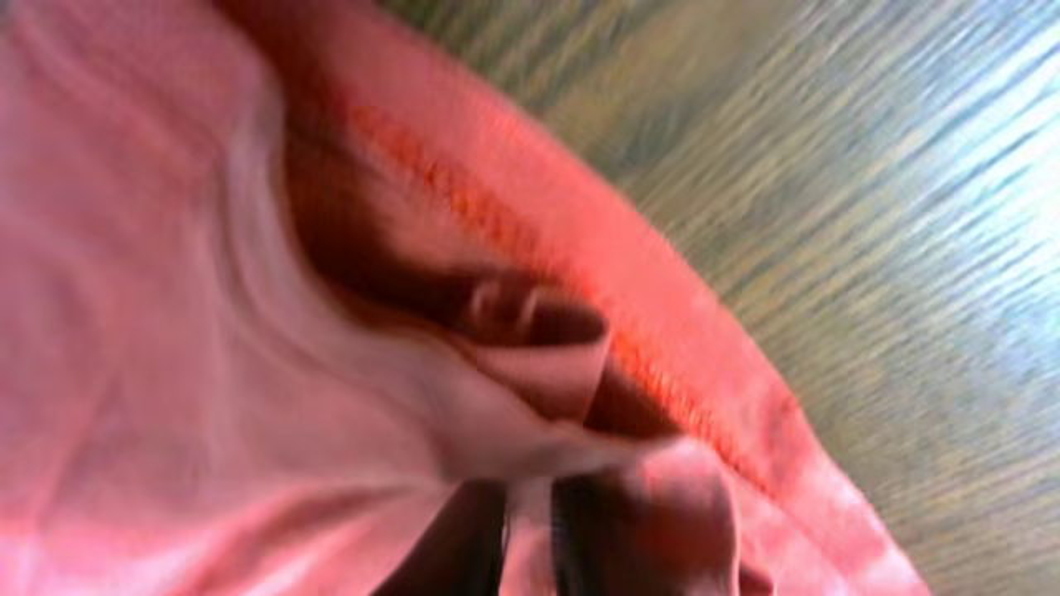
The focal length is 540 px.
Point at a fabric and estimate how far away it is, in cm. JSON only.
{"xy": [366, 340], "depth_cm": 8.8}
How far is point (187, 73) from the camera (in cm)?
8.0
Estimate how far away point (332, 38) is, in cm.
7.5
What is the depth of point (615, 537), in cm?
6.7
